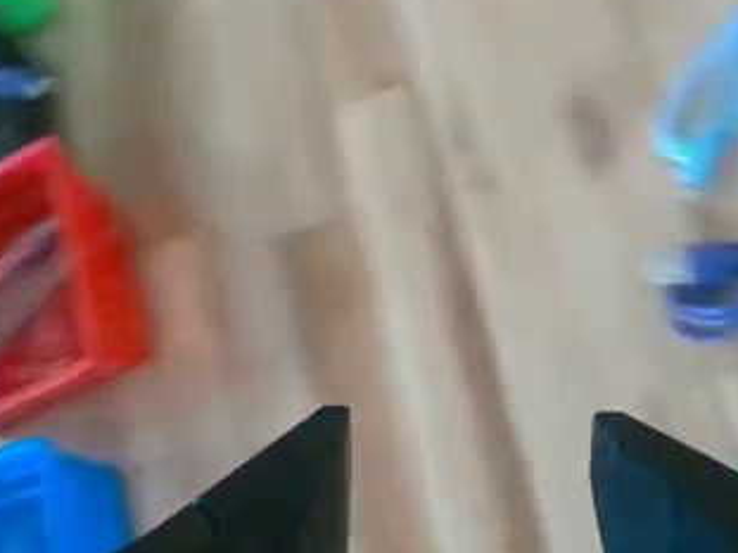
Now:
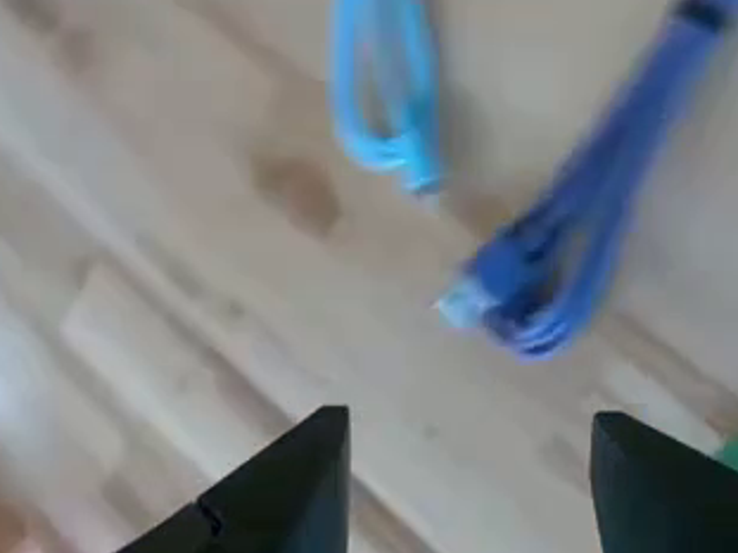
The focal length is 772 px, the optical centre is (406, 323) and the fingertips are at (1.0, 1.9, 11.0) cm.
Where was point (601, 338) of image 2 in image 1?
[733, 355]
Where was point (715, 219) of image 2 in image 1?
out of view
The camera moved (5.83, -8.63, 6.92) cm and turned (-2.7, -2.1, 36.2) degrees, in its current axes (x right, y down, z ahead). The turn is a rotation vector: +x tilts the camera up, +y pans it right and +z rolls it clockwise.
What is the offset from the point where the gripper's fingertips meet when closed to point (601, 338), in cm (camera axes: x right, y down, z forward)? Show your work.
In image 1: (733, 355)
Lens distortion: small
With the camera's turn undone = (733, 355) rotated by (2.7, 2.1, -36.2) degrees = (710, 109)
Disparity in y = 109 - 338 = -229 px
Pixels from centre = 109 - 323 = -214 px
Depth = (focal length * move down - pixels from centre * move ahead) / disparity = (772 * (-8.63) - (-214) * 6.92) / (-229) = (-6662.36 - (-1480.88)) / (-229) = -5181.48 / (-229) = 22.6 cm
Right of the camera = (x - centre x) * depth / focal length = (601 - 406) * 22.6 / 772 = 5.7 cm
Down from the camera = (y - centre y) * depth / focal length = (338 - 323) * 22.6 / 772 = 0.4 cm
Offset = (right, down, depth) - fingertips = (5.7, 0.4, 22.6) - (1.0, 1.9, 11.0) = (4.7, -1.5, 11.6) cm
Would closing now pinch that exact spot? no
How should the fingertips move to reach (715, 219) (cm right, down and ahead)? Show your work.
In image 1: out of view, so can't triangulate
Estimated depth: about 19.9 cm
Right of the camera = (x - centre x) * depth / focal length = (715 - 406) * 19.9 / 772 = 8.0 cm
Down from the camera = (y - centre y) * depth / focal length = (219 - 323) * 19.9 / 772 = -2.7 cm
Offset = (right, down, depth) - fingertips = (8.0, -2.7, 19.9) - (1.0, 1.9, 11.0) = (7.0, -4.6, 8.9) cm
Would closing now pinch that exact spot? no
